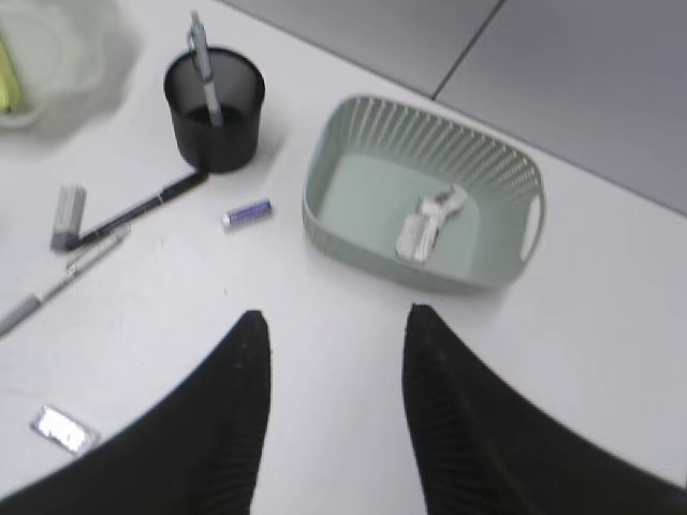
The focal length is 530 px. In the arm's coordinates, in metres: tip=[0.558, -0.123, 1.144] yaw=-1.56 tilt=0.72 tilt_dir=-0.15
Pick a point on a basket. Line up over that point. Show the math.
Basket: pixel (388, 155)
Going straight down, the gripper lands at: (274, 382)
Gap right in the image ≈ 0.113 m
Gap up in the image ≈ 0.229 m
Image right, in the arm's axes = (cos(yaw), sin(yaw)) = (cos(-1.56), sin(-1.56)) = (0.011, -1.000)
Image up, in the arm's axes = (-sin(yaw), cos(yaw)) = (1.000, 0.011)
Move = gap right × image right + gap up × image up = 0.113 × (0.011, -1.000) + 0.229 × (1.000, 0.011) = (0.230, -0.110) m
Goal = tip + move = (0.558, -0.123) + (0.230, -0.110) = (0.788, -0.233) m
Length of the move = √(0.230² + (-0.110)²) = 0.255 m
Lined up before the move (within 0.02 m)? 0.255 ≥ 0.02, so no
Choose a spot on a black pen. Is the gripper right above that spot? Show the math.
Black pen: pixel (199, 177)
Going straight down, the gripper lands at: (274, 382)
Gap right in the image ≈ -0.077 m
Gap up in the image ≈ 0.193 m
Image right, in the arm's axes = (cos(yaw), sin(yaw)) = (cos(-1.56), sin(-1.56)) = (0.011, -1.000)
Image up, in the arm's axes = (-sin(yaw), cos(yaw)) = (1.000, 0.011)
Move = gap right × image right + gap up × image up = -0.077 × (0.011, -1.000) + 0.193 × (1.000, 0.011) = (0.192, 0.079) m
Goal = tip + move = (0.558, -0.123) + (0.192, 0.079) = (0.750, -0.044) m
Length of the move = √(0.192² + 0.079²) = 0.208 m
Lined up (within 0.02 m)? 0.208 ≥ 0.02, so no
